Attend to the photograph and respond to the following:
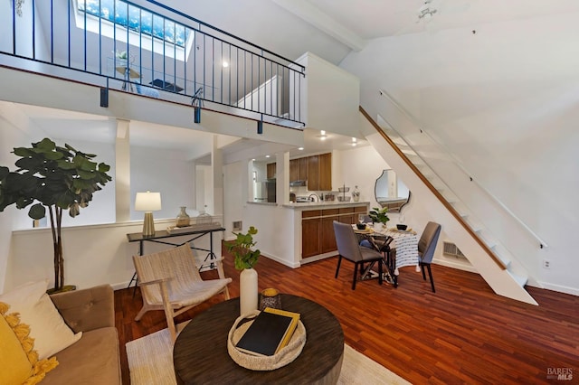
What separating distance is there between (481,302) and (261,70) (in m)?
5.71

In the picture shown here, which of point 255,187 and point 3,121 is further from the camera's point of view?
point 255,187

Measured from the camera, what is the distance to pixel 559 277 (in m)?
3.04

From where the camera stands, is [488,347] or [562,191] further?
[562,191]

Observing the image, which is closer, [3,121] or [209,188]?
[3,121]

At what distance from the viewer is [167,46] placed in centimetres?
457

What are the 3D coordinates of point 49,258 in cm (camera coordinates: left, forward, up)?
(277, 260, -77)

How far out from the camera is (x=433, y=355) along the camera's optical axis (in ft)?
6.10

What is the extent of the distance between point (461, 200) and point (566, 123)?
1527 millimetres

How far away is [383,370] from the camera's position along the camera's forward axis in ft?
5.53

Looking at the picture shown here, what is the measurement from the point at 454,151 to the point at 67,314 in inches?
201

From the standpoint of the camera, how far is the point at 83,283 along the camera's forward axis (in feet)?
9.27

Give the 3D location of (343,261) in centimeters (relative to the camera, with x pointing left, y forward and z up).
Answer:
(-101, 425, -130)

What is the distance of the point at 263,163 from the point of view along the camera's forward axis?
6.96 m

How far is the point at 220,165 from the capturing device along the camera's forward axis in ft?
13.4

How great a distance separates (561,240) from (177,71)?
7.27 metres

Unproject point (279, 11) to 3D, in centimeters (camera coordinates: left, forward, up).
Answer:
(18, 394, 316)

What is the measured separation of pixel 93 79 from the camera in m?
4.44

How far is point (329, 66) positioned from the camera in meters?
3.93

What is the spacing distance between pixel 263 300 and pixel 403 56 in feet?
16.6

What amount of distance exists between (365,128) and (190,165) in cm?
447

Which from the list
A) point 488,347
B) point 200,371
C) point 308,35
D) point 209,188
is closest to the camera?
point 200,371

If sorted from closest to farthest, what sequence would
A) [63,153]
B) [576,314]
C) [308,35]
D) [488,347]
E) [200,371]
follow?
[200,371] < [63,153] < [488,347] < [576,314] < [308,35]
